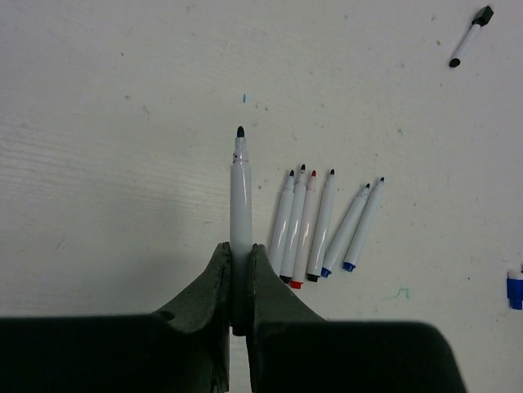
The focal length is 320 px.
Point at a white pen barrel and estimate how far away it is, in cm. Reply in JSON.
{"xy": [353, 255], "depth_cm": 25.0}
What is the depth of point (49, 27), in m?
0.177
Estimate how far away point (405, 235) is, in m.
0.290
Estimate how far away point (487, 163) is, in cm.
36.0
